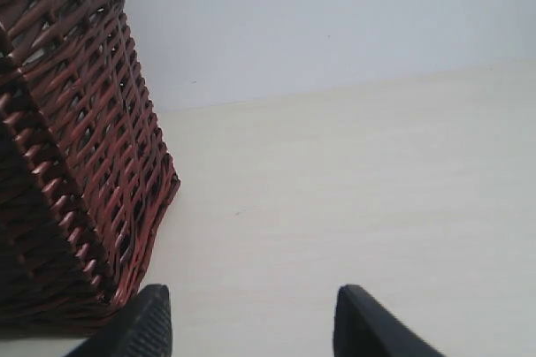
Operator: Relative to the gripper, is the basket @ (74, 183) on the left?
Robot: yep
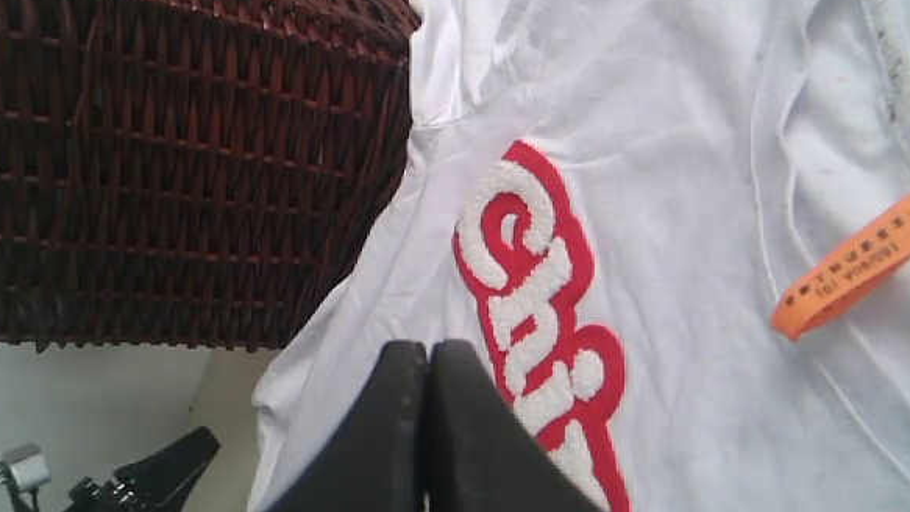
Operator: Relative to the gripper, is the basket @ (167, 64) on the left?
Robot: yep
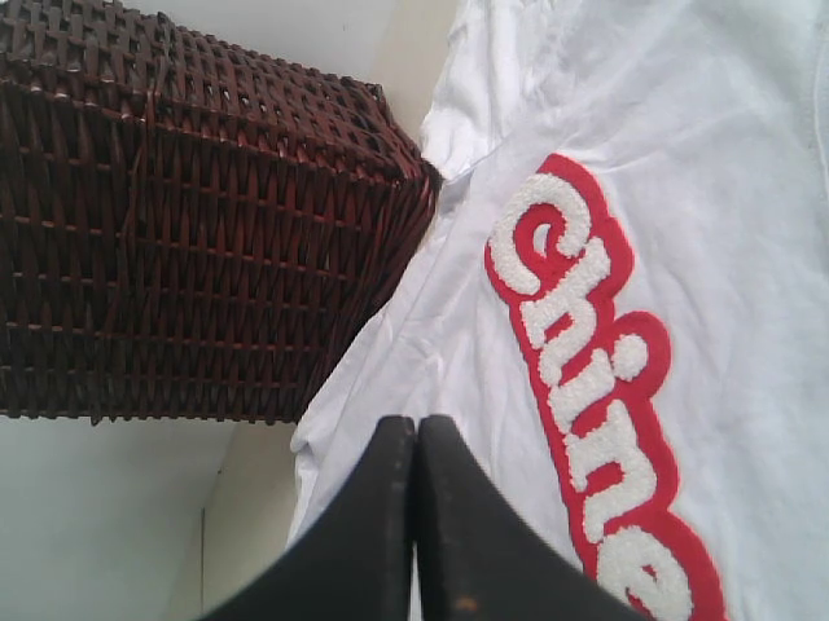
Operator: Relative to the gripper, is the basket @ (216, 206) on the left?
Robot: yep
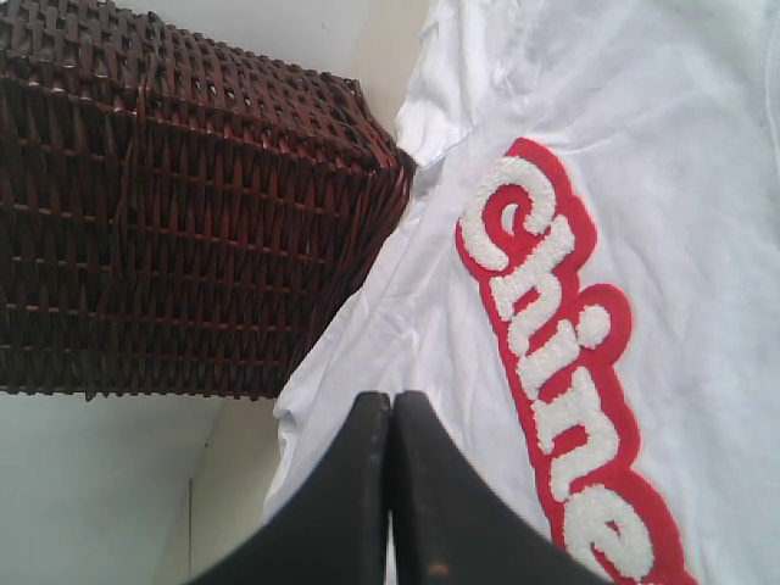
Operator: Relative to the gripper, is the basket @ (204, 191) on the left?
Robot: yep
